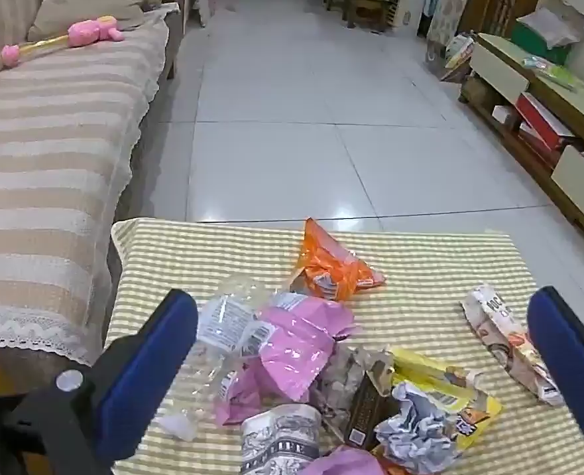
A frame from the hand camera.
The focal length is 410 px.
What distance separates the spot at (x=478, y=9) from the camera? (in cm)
220.5
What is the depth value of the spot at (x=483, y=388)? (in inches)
15.4
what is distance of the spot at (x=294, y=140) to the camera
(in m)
1.575
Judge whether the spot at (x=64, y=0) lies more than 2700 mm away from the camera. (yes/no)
No
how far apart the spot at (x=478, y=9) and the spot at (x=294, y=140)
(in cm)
176.6
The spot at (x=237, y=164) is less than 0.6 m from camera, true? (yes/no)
No
